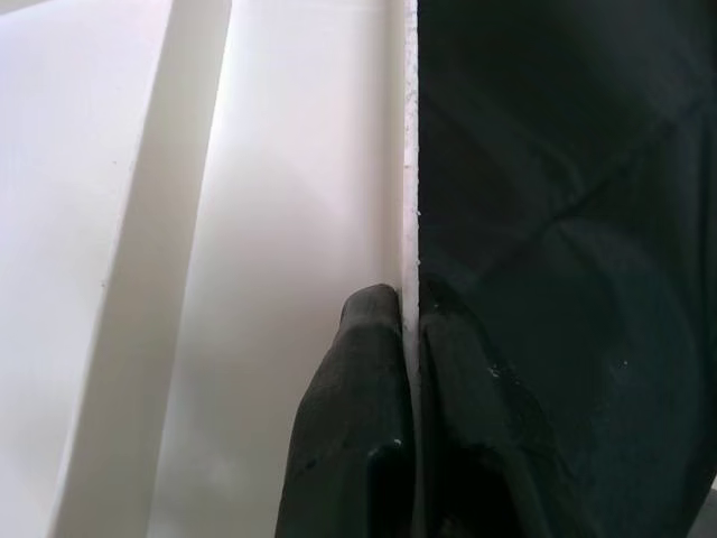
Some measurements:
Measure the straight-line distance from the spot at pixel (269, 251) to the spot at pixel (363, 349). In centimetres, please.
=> 8.4 cm.
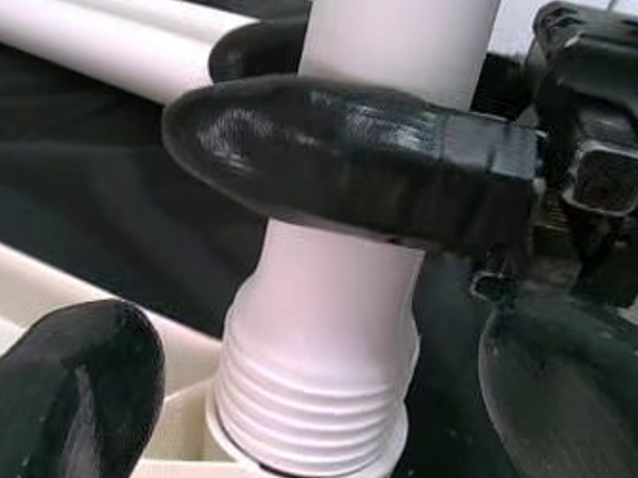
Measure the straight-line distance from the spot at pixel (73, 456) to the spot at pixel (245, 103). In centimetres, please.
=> 8.3 cm.
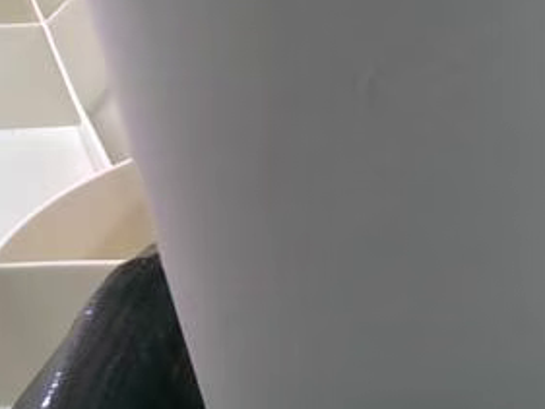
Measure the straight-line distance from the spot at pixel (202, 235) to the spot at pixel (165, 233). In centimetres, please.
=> 0.3 cm.
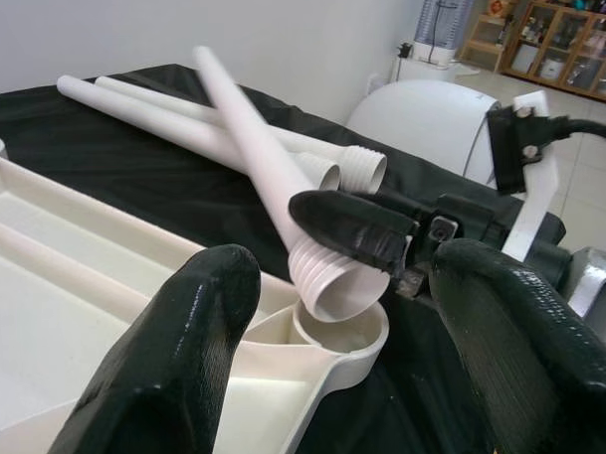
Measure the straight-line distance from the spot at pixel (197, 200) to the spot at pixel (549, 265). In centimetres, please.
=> 30.5 cm.
